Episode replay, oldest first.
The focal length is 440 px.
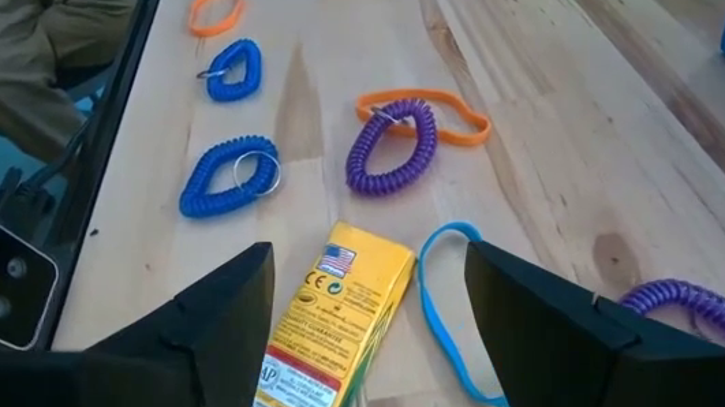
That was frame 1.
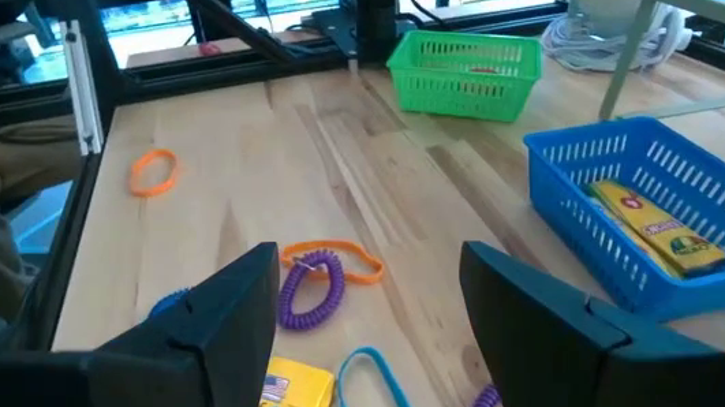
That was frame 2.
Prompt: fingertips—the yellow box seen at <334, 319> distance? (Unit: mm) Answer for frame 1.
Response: 73 mm.

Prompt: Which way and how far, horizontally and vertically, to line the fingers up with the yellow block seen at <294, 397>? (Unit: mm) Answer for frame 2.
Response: Left 33 mm, then down 133 mm.

